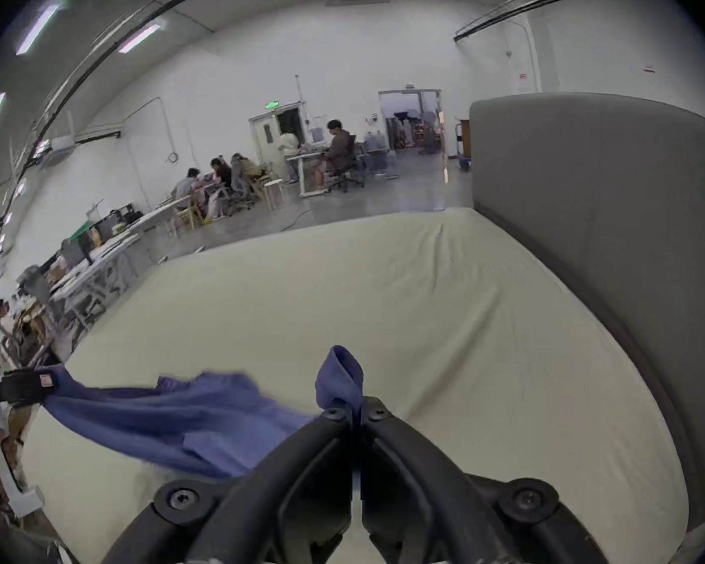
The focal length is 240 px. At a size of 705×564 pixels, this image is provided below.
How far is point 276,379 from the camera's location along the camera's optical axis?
439 mm

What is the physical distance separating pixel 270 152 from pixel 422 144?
13.696ft

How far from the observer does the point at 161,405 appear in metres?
0.338

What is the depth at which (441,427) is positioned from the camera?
12.18 inches

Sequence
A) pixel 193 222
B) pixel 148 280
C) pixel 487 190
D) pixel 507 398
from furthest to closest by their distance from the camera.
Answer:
pixel 193 222
pixel 148 280
pixel 487 190
pixel 507 398

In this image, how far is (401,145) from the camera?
6.004m

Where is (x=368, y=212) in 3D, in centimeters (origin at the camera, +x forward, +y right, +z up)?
(290.1, 19.8, 84.1)

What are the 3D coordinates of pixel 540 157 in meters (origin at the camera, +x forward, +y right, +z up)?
(0.506, 0.534, 0.363)

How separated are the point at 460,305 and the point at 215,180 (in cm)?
495.6

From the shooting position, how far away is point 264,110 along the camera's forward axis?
206.43 inches

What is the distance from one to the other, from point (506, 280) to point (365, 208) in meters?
2.698

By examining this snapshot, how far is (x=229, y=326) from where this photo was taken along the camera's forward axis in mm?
604

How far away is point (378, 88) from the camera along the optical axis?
5.074 m

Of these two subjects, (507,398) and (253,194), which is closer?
(507,398)

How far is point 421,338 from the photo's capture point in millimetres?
470

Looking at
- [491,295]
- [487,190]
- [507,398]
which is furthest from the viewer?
[487,190]

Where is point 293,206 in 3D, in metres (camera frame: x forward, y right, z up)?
(3.808, -0.959, 1.230)

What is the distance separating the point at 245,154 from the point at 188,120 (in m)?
2.219

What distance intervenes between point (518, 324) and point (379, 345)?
0.305 m

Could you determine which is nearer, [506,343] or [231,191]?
[506,343]

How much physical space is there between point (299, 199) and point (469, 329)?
13.857 feet

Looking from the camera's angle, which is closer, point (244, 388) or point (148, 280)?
point (244, 388)

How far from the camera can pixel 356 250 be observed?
0.852 m
